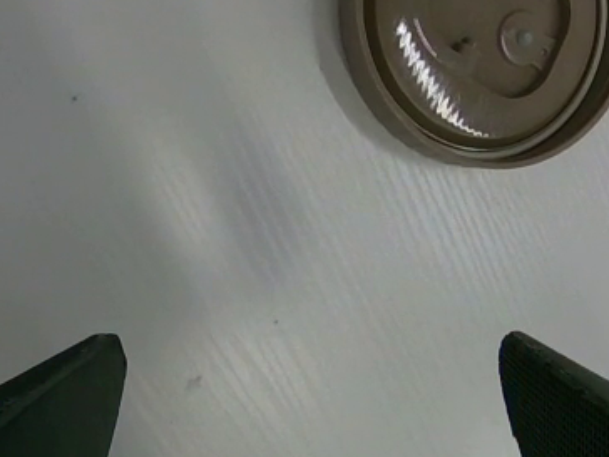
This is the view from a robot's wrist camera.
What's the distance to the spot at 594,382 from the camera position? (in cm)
around 10.9 cm
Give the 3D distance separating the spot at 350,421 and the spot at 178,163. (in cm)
around 12.0 cm
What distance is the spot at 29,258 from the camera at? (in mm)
around 217 mm
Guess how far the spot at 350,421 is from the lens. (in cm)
around 25.7 cm
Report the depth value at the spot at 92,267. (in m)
around 0.223 m
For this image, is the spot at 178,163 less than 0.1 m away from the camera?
no
